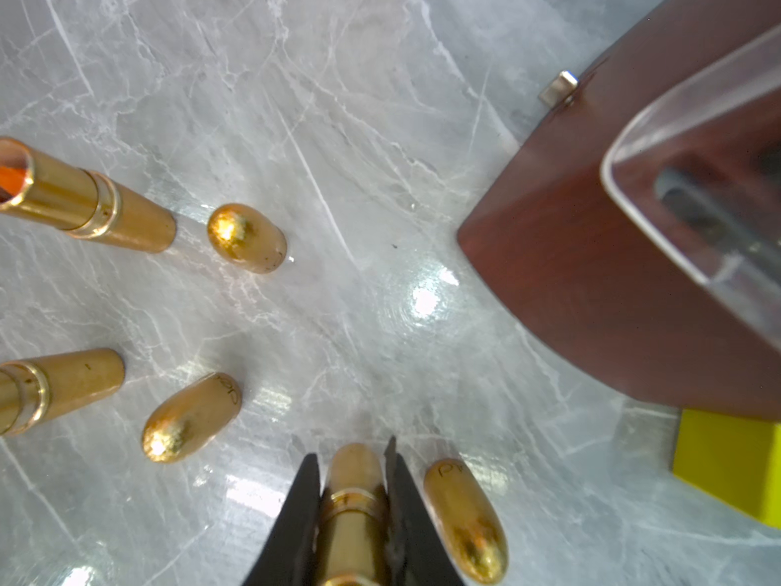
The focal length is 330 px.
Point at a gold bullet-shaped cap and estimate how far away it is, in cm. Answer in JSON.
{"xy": [193, 415], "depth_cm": 9.9}
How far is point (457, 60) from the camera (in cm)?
13.6
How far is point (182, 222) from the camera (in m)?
0.134
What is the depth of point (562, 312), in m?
0.104
